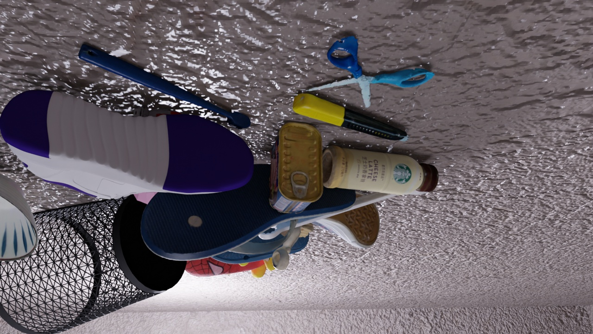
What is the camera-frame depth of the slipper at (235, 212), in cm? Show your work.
Edge pixels: (149, 248), (352, 190)
Physical span parallel to the image plane ≈ 27.4 cm
Span in the image = √((352 - 149)² + (248 - 190)²) = 211 px
Focal length ≈ 430 px
Distance = focal length × physical span / span in the image = 430 × 27.4 / 211 = 55.8 cm
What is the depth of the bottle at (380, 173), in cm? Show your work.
Edge pixels: (322, 165), (438, 177)
Physical span parallel to the image plane ≈ 15.9 cm
Span in the image = √((438 - 322)² + (177 - 165)²) = 117 px
Distance = focal length × physical span / span in the image = 430 × 15.9 / 117 = 58.4 cm
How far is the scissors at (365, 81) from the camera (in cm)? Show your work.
Edge pixels: (334, 42), (423, 83)
Physical span parallel to the image plane ≈ 9.7 cm
Span in the image = √((423 - 334)² + (83 - 42)²) = 98 px
Distance = focal length × physical span / span in the image = 430 × 9.7 / 98 = 42.6 cm
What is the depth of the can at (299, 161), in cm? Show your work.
Edge pixels: (298, 122), (295, 213)
Physical span parallel to the image plane ≈ 11.0 cm
Span in the image = √((298 - 295)² + (213 - 122)²) = 91 px
Distance = focal length × physical span / span in the image = 430 × 11.0 / 91 = 52.0 cm
